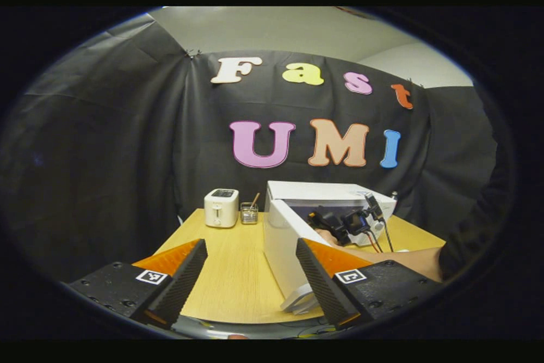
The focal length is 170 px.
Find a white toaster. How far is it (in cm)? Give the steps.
Pixel: (222, 207)
Opposite edges: (204, 208), (238, 208)
Span in pixels = 238 - 204 = 34 px
Real span ~ 13.4 cm
Depth = focal length * real span / span in pixels = 170 * 13.4 / 34 = 67.0 cm
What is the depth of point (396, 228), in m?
0.630
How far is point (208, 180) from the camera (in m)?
0.860
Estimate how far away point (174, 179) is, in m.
0.865
